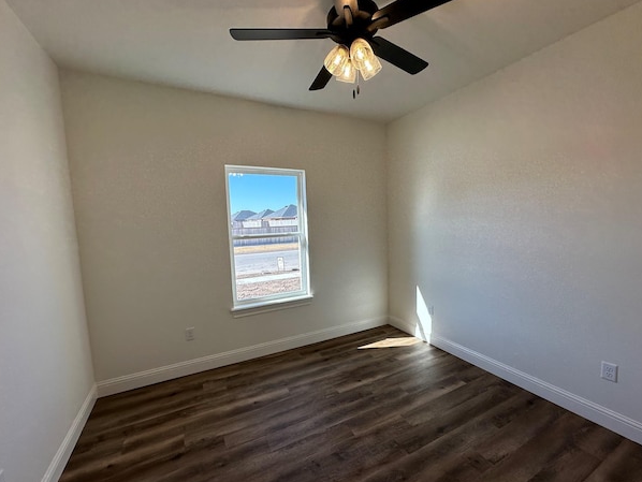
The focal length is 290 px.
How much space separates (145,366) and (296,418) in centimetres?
144

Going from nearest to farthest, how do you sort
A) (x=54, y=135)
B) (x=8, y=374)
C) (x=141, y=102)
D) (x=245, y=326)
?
1. (x=8, y=374)
2. (x=54, y=135)
3. (x=141, y=102)
4. (x=245, y=326)

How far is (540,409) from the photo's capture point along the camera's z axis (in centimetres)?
205

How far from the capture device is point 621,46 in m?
1.72

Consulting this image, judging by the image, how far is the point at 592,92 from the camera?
185cm

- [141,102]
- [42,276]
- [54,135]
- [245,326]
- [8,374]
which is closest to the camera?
[8,374]

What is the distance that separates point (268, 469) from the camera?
1.62 m

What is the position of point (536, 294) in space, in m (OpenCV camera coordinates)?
(1.66, 0.42, 2.21)

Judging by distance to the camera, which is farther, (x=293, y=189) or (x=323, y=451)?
(x=293, y=189)

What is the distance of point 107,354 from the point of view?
2380mm

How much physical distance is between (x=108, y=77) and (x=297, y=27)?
159cm

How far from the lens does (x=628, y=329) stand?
1767mm

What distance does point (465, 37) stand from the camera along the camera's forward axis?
1.93m

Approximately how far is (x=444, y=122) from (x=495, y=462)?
2.71 metres

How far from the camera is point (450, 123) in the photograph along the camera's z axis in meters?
2.79

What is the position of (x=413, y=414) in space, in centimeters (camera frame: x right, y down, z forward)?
(67, 125, 204)

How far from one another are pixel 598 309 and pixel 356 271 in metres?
2.13

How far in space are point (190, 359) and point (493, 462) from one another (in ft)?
8.01

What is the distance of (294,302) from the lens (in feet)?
10.2

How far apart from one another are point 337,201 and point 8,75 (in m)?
2.56

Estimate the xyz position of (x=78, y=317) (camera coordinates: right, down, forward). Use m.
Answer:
(-1.79, 0.57, 2.14)

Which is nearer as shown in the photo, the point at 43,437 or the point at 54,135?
the point at 43,437

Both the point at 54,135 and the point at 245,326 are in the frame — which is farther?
the point at 245,326
